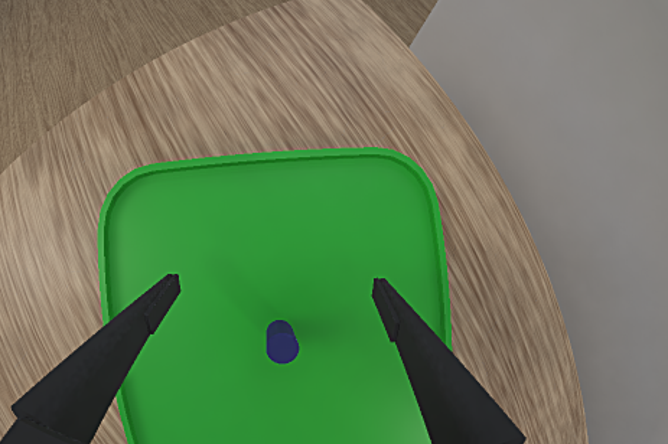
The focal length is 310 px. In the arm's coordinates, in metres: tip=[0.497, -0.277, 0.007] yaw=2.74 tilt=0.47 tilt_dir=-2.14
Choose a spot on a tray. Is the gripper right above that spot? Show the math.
Tray: pixel (258, 274)
Going straight down, the gripper lands at: (272, 281)
Error right in the image: about -0.010 m
Error up in the image: about 0.005 m
Image right, in the arm's axes = (cos(yaw), sin(yaw)) = (cos(2.74), sin(2.74)) = (-0.920, 0.391)
Image up, in the arm's axes = (-sin(yaw), cos(yaw)) = (-0.391, -0.920)
Move = error right * image right + error up * image up = -0.010 * (-0.920, 0.391) + 0.005 * (-0.391, -0.920) = (0.007, -0.009) m
Goal = tip + move = (0.497, -0.277) + (0.007, -0.009) = (0.504, -0.286) m
Distance to move = sqrt(0.007^2 + (-0.009)^2) = 0.011 m
Lined up (within 0.02 m)? 0.011 < 0.02, so yes
